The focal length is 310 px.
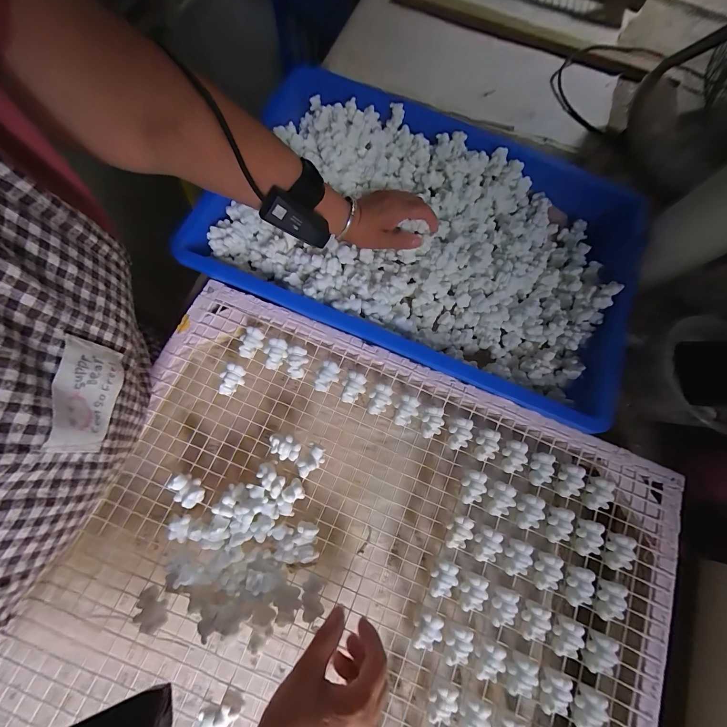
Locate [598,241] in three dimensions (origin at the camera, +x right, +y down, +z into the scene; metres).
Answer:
(0.335, -0.174, 0.449)

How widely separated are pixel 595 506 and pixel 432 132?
0.53 m

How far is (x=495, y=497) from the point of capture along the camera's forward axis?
0.33m

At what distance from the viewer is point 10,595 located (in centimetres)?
16.5

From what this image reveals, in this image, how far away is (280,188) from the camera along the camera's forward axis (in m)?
0.31

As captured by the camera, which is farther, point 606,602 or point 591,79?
point 591,79

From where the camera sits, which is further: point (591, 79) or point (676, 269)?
point (591, 79)

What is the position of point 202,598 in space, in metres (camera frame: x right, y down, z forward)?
(-0.151, 0.221, 0.296)

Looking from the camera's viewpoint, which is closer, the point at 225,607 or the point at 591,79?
the point at 225,607

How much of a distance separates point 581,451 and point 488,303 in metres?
0.20

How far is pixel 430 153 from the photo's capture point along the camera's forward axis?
0.46 m

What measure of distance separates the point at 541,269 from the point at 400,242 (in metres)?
0.20

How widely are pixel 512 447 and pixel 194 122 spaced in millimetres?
421

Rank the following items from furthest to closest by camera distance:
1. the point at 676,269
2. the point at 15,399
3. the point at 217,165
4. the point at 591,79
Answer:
the point at 591,79, the point at 676,269, the point at 217,165, the point at 15,399

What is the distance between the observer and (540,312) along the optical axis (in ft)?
1.41

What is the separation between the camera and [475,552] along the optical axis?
0.33 m

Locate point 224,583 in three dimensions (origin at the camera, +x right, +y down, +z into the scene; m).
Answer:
(-0.131, 0.207, 0.297)

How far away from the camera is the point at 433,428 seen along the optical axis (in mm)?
351

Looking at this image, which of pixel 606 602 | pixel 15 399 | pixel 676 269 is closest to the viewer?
pixel 15 399

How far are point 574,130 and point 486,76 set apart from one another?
20.9 cm

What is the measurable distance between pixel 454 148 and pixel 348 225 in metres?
0.20

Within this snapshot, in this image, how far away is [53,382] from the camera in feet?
0.56

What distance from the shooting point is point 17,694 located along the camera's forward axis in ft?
0.91
